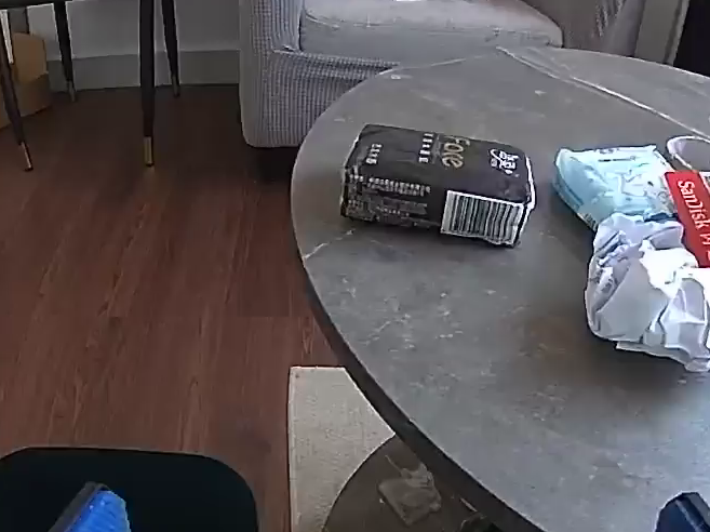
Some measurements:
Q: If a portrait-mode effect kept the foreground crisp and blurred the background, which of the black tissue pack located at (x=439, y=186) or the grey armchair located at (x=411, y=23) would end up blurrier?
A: the grey armchair
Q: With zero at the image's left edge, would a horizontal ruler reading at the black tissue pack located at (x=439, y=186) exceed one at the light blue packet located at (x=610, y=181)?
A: no
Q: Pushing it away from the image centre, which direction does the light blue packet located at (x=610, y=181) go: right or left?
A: right
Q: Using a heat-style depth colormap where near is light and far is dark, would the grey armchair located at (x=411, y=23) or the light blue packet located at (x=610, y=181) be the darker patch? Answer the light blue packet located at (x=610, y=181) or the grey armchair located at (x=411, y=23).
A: the grey armchair
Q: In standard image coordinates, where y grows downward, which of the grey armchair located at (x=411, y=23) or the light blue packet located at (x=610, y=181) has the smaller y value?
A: the grey armchair
